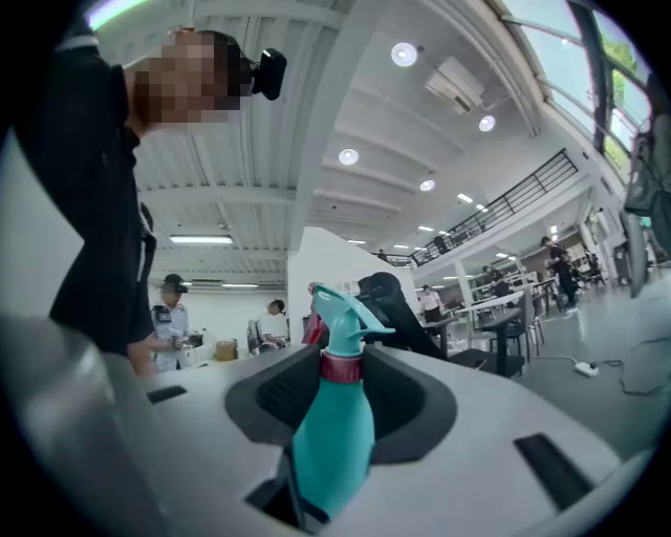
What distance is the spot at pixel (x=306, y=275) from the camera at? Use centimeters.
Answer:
345.8 centimeters
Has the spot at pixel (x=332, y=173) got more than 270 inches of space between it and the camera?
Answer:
no
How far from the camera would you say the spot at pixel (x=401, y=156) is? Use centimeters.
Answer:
446.6 centimeters
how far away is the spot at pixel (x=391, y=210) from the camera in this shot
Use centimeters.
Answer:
651.4 centimeters
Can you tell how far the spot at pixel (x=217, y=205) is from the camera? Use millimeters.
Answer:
1963 millimeters
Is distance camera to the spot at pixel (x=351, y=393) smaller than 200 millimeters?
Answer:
yes
